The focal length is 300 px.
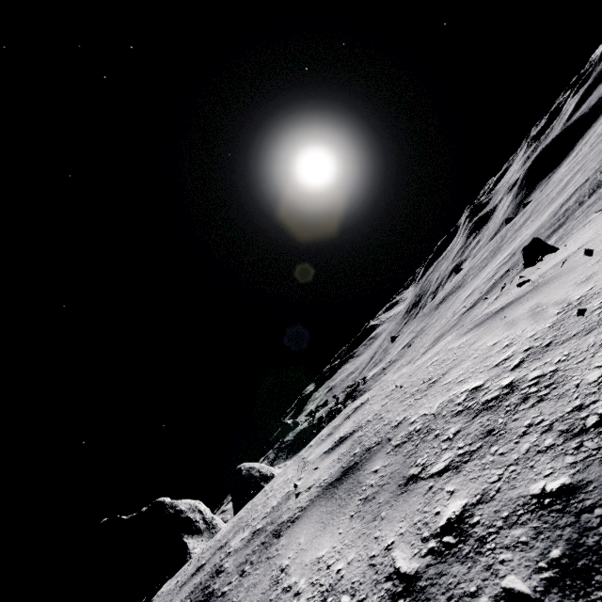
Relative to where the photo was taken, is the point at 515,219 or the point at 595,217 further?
the point at 515,219

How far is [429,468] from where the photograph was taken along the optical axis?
5.05ft

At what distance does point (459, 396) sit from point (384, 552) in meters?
1.12

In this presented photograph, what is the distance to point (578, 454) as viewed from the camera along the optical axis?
0.94 meters

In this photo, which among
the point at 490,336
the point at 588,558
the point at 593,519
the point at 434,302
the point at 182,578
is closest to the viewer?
the point at 588,558

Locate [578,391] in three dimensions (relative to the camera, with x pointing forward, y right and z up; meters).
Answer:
(1.18, 1.09, -0.35)

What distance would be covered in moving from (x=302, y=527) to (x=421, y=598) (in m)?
1.51

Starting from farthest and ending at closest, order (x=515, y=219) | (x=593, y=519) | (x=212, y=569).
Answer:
(x=515, y=219) > (x=212, y=569) > (x=593, y=519)

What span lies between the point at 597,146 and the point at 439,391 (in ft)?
129

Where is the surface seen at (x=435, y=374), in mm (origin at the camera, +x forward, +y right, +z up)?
(2977, 1335, -730)

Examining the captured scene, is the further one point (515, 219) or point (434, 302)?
point (434, 302)

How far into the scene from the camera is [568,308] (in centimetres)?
204

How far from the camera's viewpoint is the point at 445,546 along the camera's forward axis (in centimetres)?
104

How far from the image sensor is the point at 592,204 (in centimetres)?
1599

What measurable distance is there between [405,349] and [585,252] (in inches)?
1563

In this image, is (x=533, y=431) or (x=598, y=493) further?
(x=533, y=431)

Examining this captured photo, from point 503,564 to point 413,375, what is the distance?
3.01m

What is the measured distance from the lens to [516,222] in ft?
121

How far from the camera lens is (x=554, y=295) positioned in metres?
2.51

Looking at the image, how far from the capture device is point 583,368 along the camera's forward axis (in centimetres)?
129

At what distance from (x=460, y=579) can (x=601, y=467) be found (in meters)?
0.52

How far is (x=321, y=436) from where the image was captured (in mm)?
4883

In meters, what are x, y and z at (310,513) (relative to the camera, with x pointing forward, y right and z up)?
(2.32, 0.08, -1.63)
